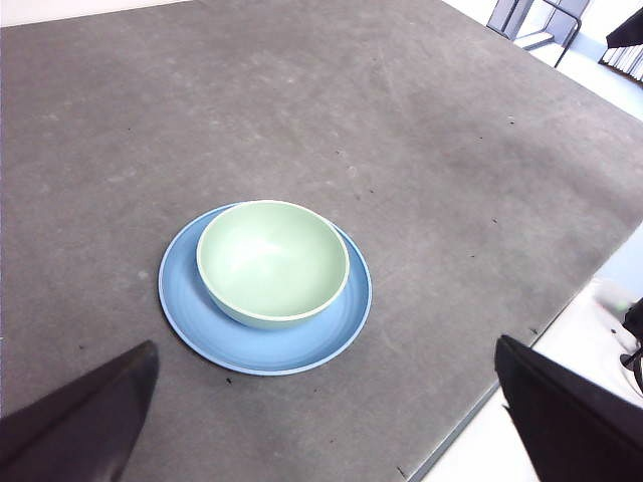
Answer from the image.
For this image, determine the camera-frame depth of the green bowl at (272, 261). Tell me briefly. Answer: 47.4 centimetres or so.
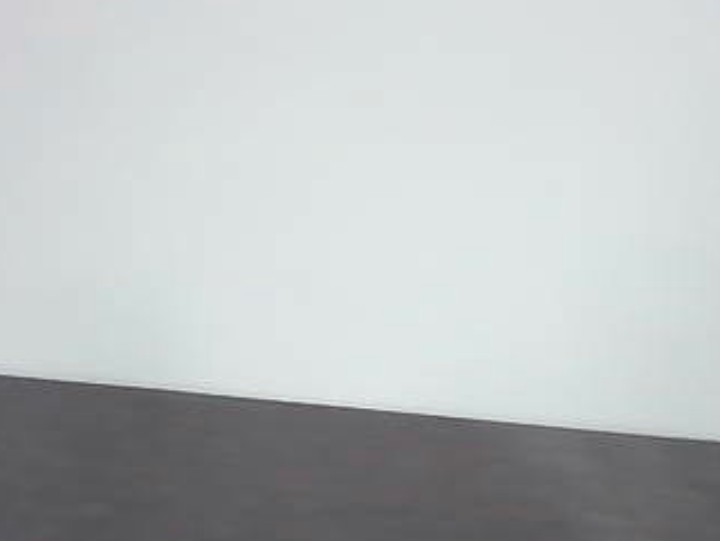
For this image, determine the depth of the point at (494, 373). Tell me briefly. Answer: 84.4 centimetres or so.
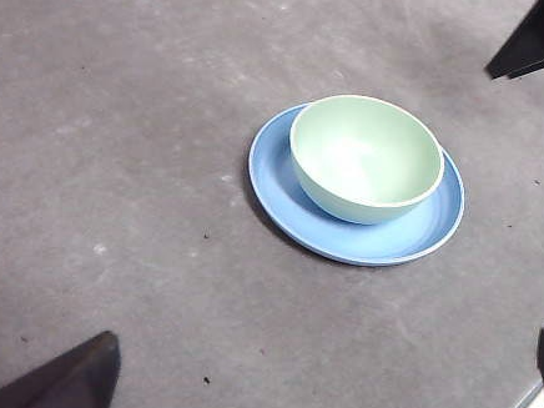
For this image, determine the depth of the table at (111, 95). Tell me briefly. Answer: 57.0 centimetres or so.
